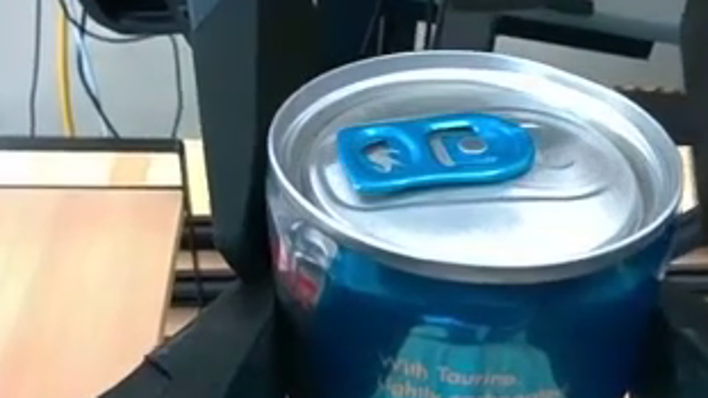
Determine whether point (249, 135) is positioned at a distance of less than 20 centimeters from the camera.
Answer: Yes.
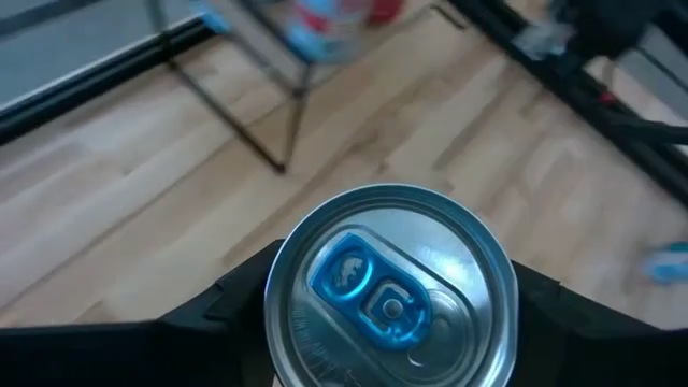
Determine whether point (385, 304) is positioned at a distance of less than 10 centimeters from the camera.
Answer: Yes.
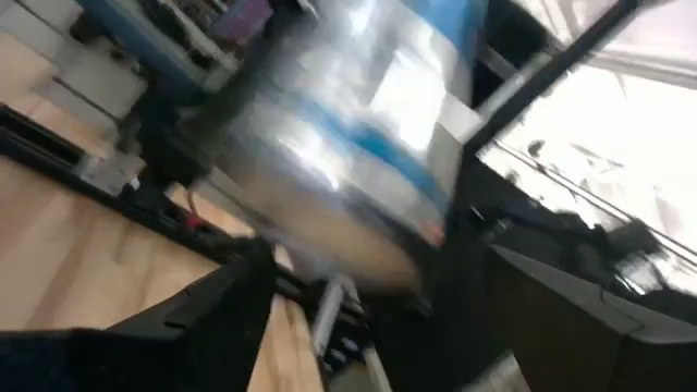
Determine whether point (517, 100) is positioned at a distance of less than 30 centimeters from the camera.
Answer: No.
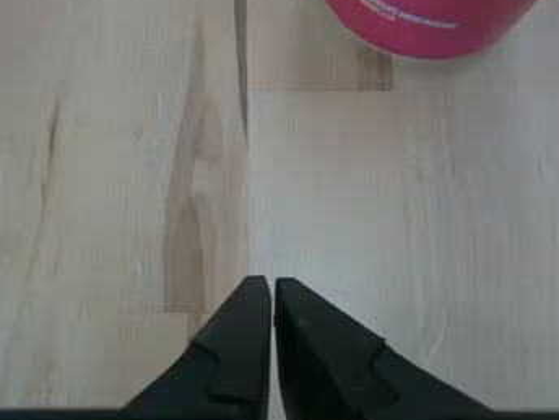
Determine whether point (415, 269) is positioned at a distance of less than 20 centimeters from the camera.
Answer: Yes.
